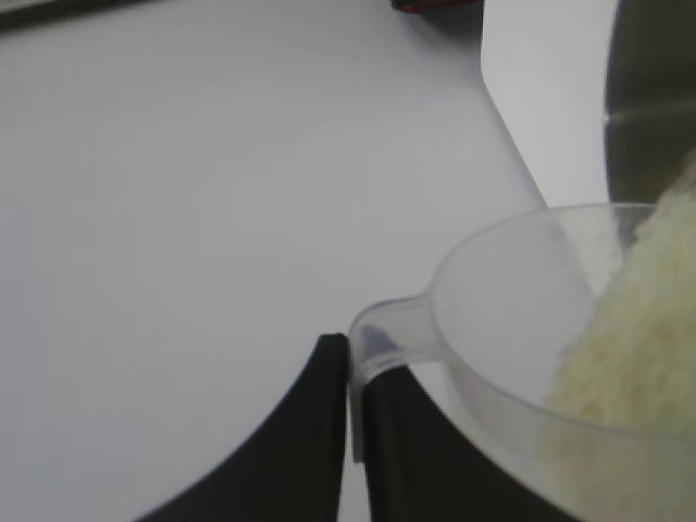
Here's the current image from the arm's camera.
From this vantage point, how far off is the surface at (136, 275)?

0.541 metres.

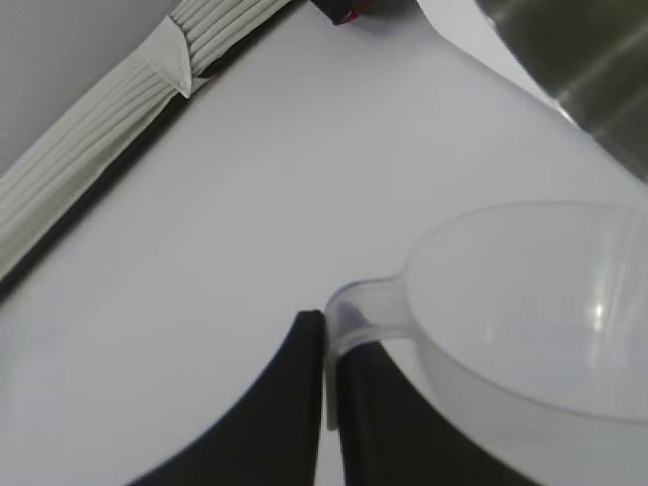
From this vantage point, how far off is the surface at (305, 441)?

0.071 metres.

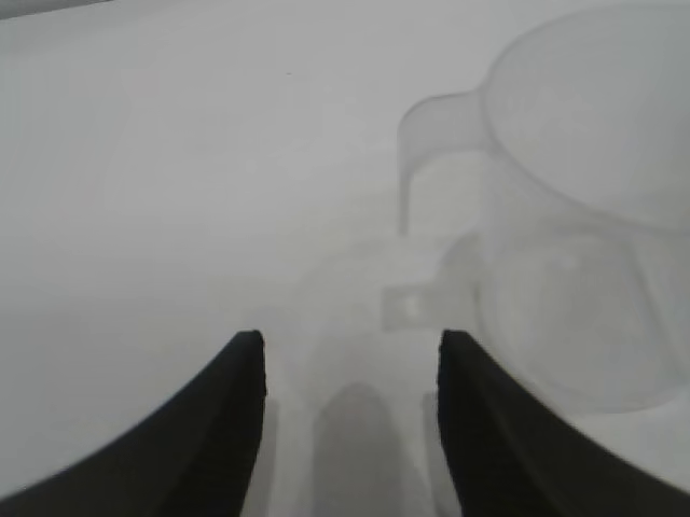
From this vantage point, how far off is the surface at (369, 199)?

0.209 metres.

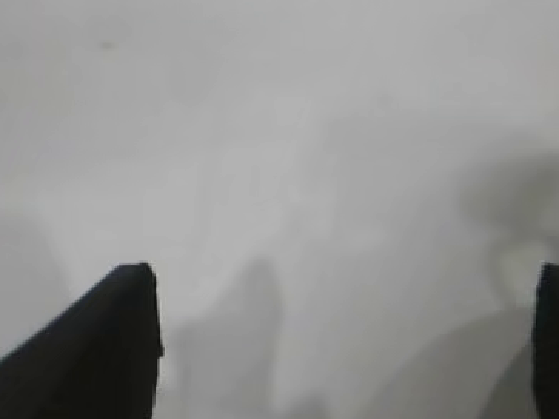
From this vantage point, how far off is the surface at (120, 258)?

0.254 metres.

